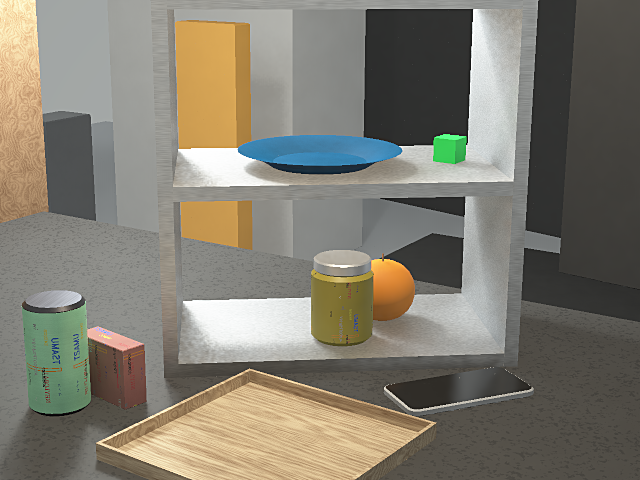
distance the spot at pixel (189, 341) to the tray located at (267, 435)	0.25m
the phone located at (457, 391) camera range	1.21m
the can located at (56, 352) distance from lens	1.14m
